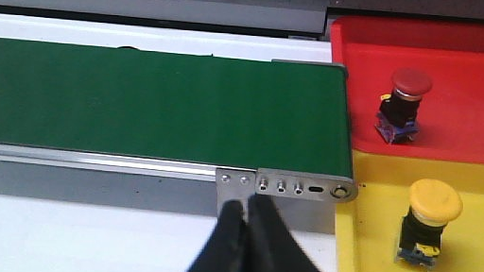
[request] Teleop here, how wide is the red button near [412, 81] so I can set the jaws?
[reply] 3.5 centimetres
